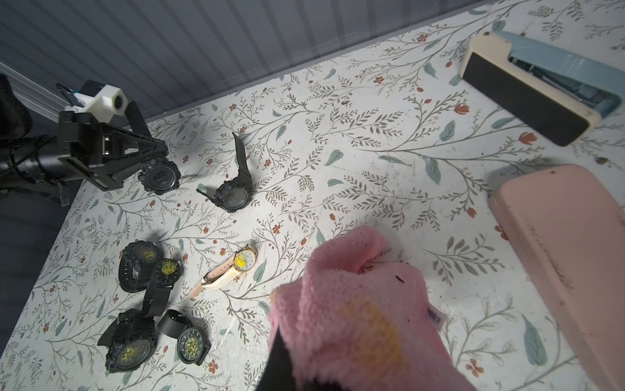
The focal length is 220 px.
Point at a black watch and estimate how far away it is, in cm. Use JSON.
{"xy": [176, 327], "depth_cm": 30.2}
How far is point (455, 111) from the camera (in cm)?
29.0
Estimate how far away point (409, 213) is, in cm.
26.5
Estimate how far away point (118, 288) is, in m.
0.404
